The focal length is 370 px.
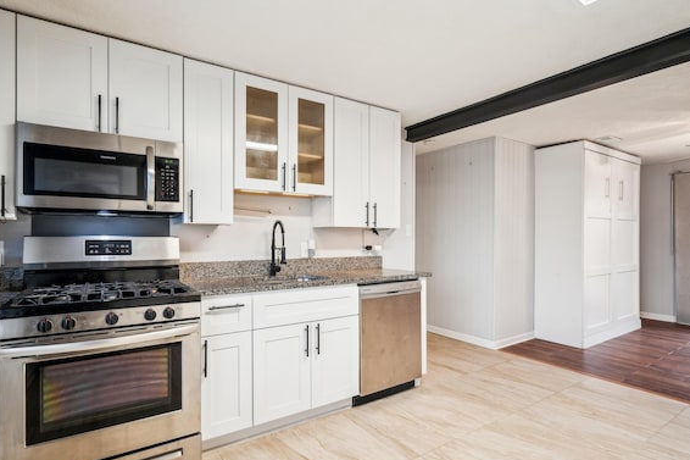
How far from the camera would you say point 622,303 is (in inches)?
201

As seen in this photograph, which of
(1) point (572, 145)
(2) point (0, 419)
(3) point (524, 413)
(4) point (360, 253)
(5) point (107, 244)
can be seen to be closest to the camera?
(2) point (0, 419)

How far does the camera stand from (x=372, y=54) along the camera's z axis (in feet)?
8.32

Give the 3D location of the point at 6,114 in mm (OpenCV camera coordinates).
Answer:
(-1803, -616, 1915)

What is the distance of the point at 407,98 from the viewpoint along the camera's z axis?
10.8 feet

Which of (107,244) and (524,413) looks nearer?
(107,244)

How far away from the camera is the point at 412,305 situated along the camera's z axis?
3.10 metres

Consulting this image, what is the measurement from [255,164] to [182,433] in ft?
5.91

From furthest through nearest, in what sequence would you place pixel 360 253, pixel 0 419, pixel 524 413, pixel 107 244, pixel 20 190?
1. pixel 360 253
2. pixel 524 413
3. pixel 107 244
4. pixel 20 190
5. pixel 0 419

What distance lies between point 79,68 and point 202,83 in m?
0.70

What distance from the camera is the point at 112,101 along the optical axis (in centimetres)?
220

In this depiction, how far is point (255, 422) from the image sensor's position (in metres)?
2.28

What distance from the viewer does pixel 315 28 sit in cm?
222

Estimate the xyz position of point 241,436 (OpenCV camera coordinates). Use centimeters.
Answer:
(-65, 131, 229)

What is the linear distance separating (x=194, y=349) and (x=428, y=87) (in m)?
2.60

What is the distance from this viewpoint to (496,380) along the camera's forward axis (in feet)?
11.2

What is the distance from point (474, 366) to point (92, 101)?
3.85 metres

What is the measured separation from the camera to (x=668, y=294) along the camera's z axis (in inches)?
233

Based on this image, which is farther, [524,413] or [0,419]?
[524,413]

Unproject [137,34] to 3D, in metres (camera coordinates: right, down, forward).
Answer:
(-1.25, -1.17, 2.22)

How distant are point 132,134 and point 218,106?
1.97 feet

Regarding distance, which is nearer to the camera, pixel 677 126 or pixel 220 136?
pixel 220 136

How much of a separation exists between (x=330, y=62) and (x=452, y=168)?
275 cm
